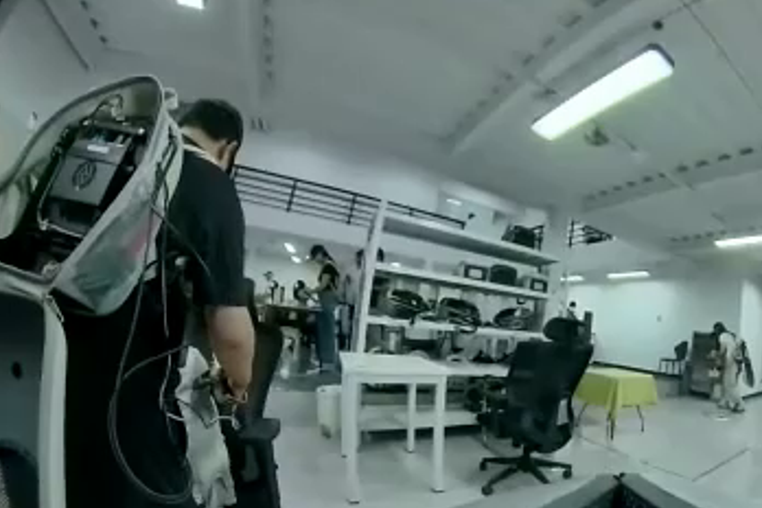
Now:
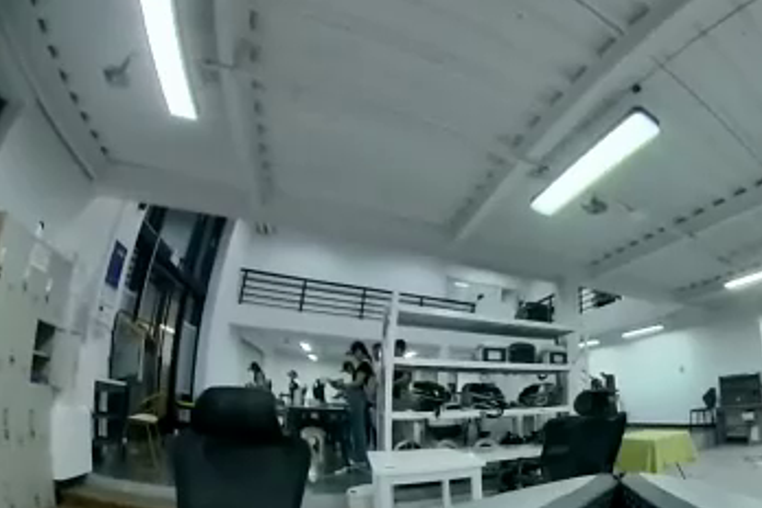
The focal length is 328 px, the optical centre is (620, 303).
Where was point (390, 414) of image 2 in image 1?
[366, 318]
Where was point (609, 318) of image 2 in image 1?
[597, 257]
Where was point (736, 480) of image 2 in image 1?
[694, 433]
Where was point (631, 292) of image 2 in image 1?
[623, 234]
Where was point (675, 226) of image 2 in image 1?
[676, 174]
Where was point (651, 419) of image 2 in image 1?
[621, 361]
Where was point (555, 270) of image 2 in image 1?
[549, 199]
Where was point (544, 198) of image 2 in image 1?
[546, 121]
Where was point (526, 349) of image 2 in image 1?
[508, 272]
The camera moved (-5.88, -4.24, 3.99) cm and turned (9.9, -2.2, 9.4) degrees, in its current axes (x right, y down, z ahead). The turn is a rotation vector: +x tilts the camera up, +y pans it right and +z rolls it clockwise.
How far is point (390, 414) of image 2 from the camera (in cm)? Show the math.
Match in image 1: (366, 318)
Lens distortion: too large to triangulate
Depth by eye ≈ 218.6 cm
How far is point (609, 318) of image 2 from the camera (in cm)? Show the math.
Match in image 1: (597, 257)
Lens distortion: small
Corrected for the turn = (597, 257) rotated by (-9.9, 2.2, -9.4) degrees = (607, 317)
Disparity in x = 607 - 609 = -2 px, too small to triangulate
Depth by eye ≈ 623.8 cm
